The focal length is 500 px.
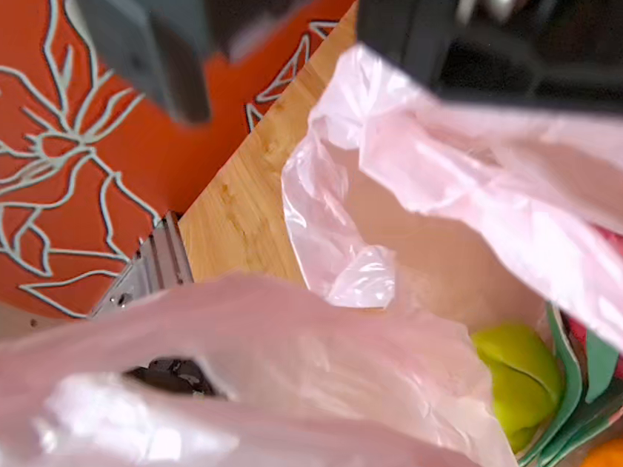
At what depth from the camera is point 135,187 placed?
0.76 metres

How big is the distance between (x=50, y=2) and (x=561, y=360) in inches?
24.85

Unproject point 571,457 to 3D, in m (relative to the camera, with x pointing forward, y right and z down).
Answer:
(0.252, 0.146, 0.118)

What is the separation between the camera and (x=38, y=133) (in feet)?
2.26

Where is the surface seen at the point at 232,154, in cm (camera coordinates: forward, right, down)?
(77.6, -10.7, -10.8)

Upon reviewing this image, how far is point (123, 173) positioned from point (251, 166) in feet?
0.62

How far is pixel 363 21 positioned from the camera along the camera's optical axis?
8.3cm

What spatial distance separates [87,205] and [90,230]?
3.7 cm

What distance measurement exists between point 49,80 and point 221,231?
0.823 ft

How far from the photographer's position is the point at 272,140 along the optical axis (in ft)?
2.15

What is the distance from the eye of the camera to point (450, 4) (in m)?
0.07

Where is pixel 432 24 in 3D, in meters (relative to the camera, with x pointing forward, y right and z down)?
(0.075, 0.019, -0.030)

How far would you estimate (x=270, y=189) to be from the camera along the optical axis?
611 millimetres

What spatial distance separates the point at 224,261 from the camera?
0.61m

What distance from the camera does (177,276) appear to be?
2.241 feet

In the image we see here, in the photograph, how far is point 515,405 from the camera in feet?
0.77
